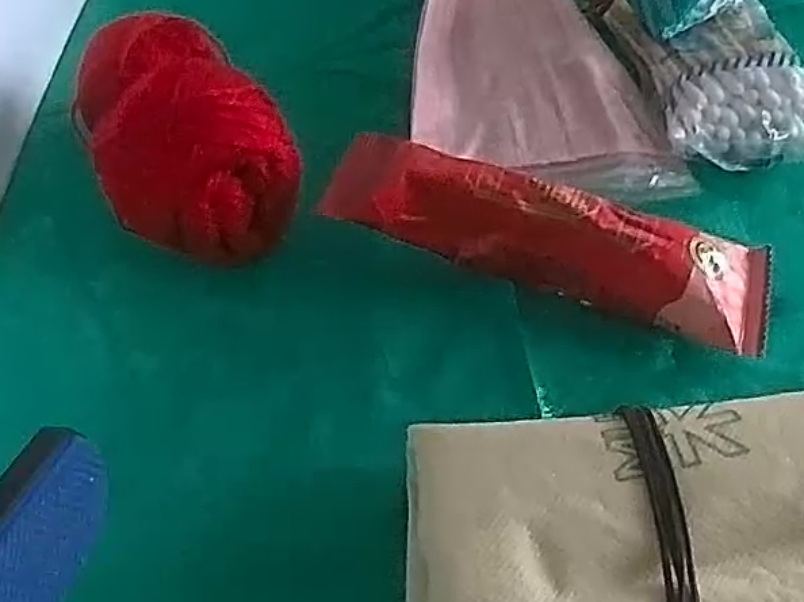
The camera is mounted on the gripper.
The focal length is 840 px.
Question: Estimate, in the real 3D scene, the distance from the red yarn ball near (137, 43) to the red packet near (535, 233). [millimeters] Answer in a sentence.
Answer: The red yarn ball near (137, 43) and the red packet near (535, 233) sit about 156 mm from each other.

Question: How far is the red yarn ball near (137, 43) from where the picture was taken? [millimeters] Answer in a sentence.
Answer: The depth of the red yarn ball near (137, 43) is 279 mm.

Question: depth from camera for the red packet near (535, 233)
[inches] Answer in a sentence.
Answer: The distance between the lens and the red packet near (535, 233) is 9.3 in.

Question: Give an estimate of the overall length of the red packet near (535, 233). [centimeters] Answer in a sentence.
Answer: End to end, the red packet near (535, 233) spans about 13.4 cm.

